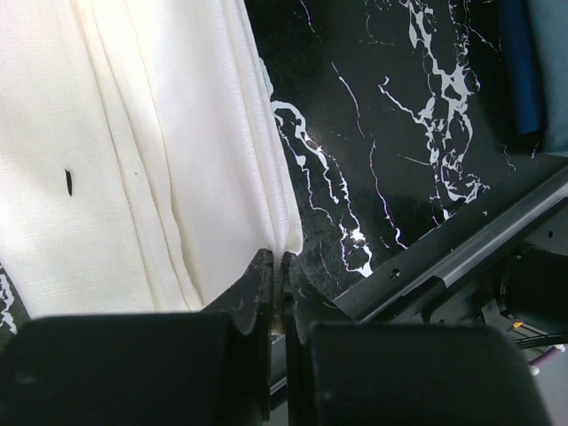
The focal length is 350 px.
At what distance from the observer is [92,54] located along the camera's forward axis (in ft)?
0.544

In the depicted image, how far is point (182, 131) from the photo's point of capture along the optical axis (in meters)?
0.174

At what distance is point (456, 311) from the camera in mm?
284

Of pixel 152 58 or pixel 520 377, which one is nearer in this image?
pixel 520 377

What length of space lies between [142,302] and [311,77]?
0.561 ft

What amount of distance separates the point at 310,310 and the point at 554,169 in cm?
35.1

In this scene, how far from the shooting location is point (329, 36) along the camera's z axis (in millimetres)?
226

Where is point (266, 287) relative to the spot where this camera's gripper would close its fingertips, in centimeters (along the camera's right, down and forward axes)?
(-0.4, 0.2, -4.4)

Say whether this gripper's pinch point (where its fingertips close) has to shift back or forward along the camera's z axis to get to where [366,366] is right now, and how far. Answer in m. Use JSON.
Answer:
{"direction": "back", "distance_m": 0.111}

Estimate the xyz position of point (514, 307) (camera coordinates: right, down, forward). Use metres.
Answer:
(0.190, 0.076, 0.284)

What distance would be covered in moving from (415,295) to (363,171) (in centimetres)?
11.7

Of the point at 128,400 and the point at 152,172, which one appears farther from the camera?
the point at 152,172

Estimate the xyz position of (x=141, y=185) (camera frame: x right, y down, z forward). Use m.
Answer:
(-0.075, -0.016, 0.179)

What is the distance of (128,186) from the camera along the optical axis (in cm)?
17.8

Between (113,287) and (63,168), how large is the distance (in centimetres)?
6.6

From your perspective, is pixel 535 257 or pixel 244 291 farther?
pixel 535 257

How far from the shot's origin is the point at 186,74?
0.166 metres

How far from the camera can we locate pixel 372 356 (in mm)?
37

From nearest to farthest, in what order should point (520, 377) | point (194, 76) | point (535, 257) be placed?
point (520, 377) < point (194, 76) < point (535, 257)

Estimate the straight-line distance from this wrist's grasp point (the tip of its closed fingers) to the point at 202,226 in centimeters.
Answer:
5.2

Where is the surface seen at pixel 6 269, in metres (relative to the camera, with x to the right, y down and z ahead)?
(-0.140, 0.027, 0.172)

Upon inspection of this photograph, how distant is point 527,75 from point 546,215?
130mm

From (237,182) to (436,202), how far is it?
7.31 inches

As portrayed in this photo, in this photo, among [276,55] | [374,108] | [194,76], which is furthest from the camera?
[374,108]

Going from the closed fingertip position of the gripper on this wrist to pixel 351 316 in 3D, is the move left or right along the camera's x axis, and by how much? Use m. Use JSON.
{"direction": "right", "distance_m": 0.017}

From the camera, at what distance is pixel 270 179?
0.459 feet

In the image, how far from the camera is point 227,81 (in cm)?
15.0
